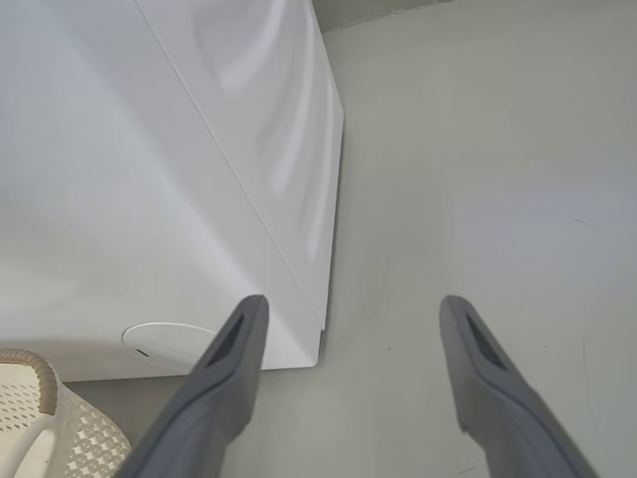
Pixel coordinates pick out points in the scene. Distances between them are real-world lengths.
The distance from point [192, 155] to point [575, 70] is 604 mm.
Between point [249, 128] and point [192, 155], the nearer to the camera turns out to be point [192, 155].
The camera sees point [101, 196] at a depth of 240 mm.
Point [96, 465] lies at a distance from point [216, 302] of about 189 mm.
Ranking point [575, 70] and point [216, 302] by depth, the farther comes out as point [575, 70].
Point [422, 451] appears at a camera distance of 341 mm.
